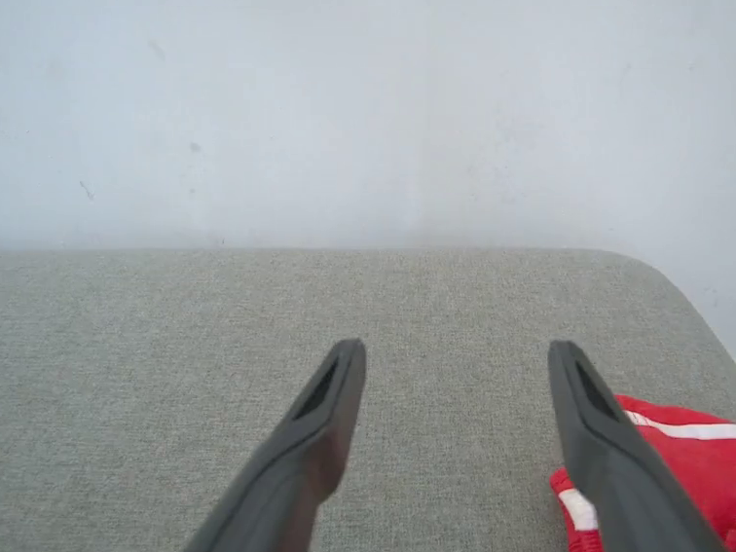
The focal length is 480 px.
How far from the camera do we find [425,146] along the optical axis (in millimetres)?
464

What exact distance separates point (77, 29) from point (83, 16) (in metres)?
0.014

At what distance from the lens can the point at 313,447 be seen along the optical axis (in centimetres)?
8.2

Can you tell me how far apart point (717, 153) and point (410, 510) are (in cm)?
45.0

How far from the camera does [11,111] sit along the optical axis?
49.3cm

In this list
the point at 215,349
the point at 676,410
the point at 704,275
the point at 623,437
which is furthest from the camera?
the point at 704,275

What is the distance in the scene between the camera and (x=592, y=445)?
72 mm

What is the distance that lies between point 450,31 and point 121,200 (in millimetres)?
368

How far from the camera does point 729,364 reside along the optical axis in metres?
0.308

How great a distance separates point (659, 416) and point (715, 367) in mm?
115

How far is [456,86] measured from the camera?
1.394ft

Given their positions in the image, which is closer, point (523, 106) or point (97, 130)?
point (523, 106)

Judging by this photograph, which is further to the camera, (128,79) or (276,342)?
(128,79)

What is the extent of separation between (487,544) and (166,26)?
445 millimetres

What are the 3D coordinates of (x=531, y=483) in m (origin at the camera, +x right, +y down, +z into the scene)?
(0.081, 0.105, 0.229)

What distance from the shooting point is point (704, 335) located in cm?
33.1

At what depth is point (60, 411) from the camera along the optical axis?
28.3cm

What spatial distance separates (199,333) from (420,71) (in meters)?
0.277

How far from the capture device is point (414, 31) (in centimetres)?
40.1

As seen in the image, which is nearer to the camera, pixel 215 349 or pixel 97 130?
pixel 215 349

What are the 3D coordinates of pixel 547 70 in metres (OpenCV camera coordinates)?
(0.155, -0.180, 0.405)

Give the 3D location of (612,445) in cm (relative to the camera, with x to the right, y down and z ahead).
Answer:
(3.8, 2.7, 7.0)

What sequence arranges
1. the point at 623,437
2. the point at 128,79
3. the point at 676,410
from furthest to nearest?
the point at 128,79
the point at 676,410
the point at 623,437
